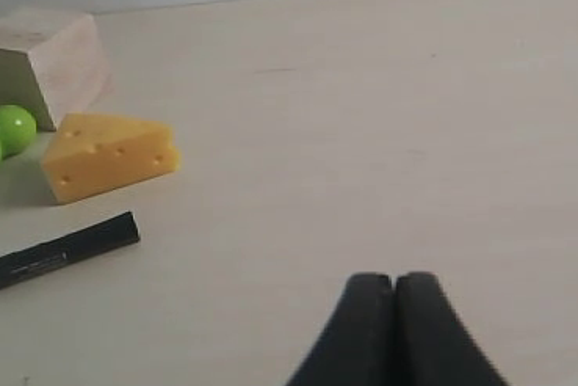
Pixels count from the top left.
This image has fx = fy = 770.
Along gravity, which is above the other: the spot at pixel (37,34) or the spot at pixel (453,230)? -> The spot at pixel (37,34)
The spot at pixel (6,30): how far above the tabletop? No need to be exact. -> 6 centimeters
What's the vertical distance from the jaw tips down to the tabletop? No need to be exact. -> 17 centimeters
